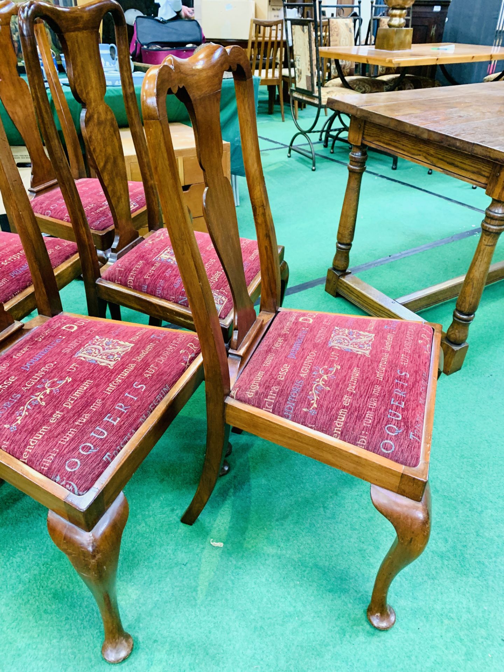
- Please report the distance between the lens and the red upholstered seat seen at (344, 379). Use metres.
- 1.33 m.
